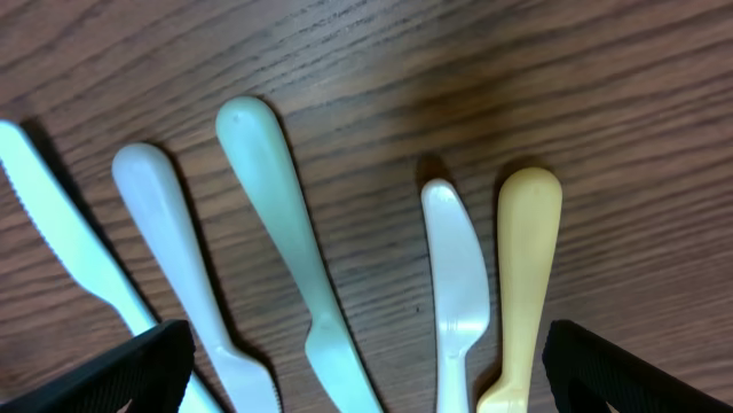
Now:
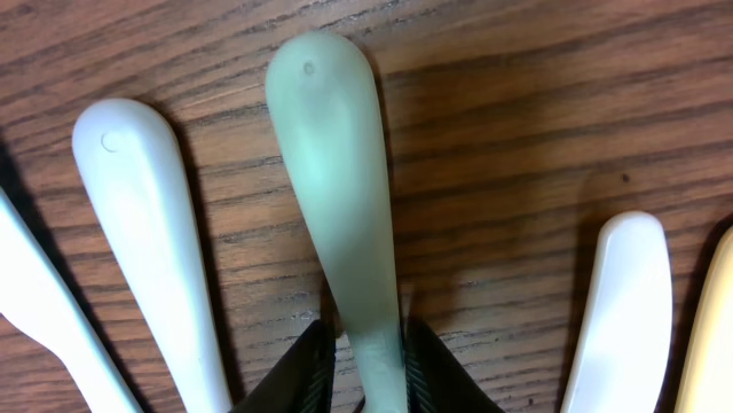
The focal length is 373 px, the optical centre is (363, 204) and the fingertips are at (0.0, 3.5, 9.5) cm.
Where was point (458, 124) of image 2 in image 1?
[333, 138]
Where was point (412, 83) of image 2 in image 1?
[302, 117]
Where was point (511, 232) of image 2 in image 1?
[378, 199]
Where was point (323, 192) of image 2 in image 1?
[259, 188]
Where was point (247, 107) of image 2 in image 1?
[211, 140]
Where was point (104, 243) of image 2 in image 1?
[136, 231]
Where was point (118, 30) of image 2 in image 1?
[131, 104]
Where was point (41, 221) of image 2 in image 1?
[96, 221]
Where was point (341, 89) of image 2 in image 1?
[258, 127]
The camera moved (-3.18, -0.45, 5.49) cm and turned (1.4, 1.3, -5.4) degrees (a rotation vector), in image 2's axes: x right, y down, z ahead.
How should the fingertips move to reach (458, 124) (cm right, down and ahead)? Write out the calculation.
In image 1: (333, 138)
Lens distortion: small
With the camera's turn undone = (333, 138) rotated by (-1.4, -1.3, 5.4) degrees = (331, 144)
Shift in x = 331 - 458 = -127 px
Pixels from centre = 331 - 363 = -32 px
Depth = (focal length × move right - pixels from centre × move ahead) / shift = (373 × (-3.18) - (-32) × 5.49) / (-127) = (-1186.14 - (-175.68)) / (-127) = -1010.46 / (-127) = 8.0 cm
Right of the camera = (x - centre x) × depth / focal length = (458 - 363) × 8.0 / 373 = 2.0 cm
Down from the camera = (y - centre y) × depth / focal length = (124 - 204) × 8.0 / 373 = -1.7 cm
From the fingertips = (right, down, depth) - fingertips = (2.0, -1.7, 8.0) - (0.0, 3.5, 9.5) = (2.0, -5.2, -1.5) cm
Would the fingertips close on that exact spot? no
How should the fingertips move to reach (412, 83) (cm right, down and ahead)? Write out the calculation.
In image 1: (302, 117)
Lens distortion: small
With the camera's turn undone = (302, 117) rotated by (-1.4, -1.3, 5.4) degrees = (302, 121)
Shift in x = 302 - 412 = -110 px
Pixels from centre = 302 - 363 = -61 px
Depth = (focal length × move right - pixels from centre × move ahead) / shift = (373 × (-3.18) - (-61) × 5.49) / (-110) = (-1186.14 - (-334.89)) / (-110) = -851.25 / (-110) = 7.7 cm
Right of the camera = (x - centre x) × depth / focal length = (412 - 363) × 7.7 / 373 = 1.0 cm
Down from the camera = (y - centre y) × depth / focal length = (83 - 204) × 7.7 / 373 = -2.5 cm
From the fingertips = (right, down, depth) - fingertips = (1.0, -2.5, 7.7) - (0.0, 3.5, 9.5) = (1.0, -6.0, -1.8) cm
Would the fingertips close on that exact spot? no
